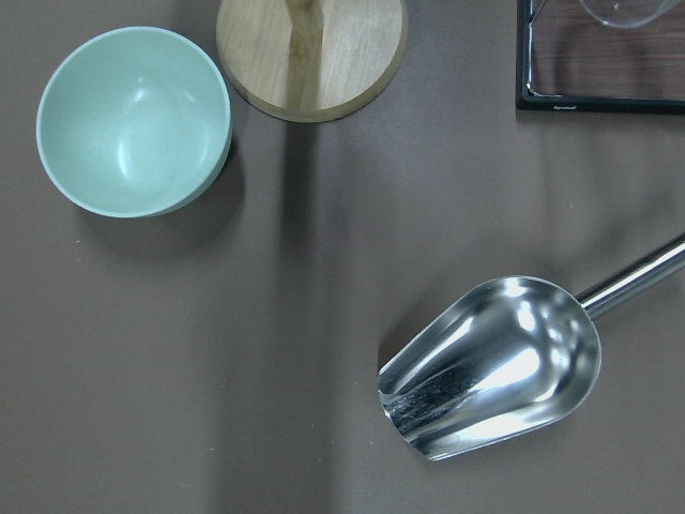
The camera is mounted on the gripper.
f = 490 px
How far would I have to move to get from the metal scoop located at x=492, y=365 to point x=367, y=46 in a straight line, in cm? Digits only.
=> 25.2
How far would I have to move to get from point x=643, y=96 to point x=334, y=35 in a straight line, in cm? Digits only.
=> 23.5
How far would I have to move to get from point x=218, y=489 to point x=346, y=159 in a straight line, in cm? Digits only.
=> 25.9
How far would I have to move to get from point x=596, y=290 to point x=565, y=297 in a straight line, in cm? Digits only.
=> 2.3
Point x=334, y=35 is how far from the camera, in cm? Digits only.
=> 38.1
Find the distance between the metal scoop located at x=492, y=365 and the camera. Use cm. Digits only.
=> 33.5
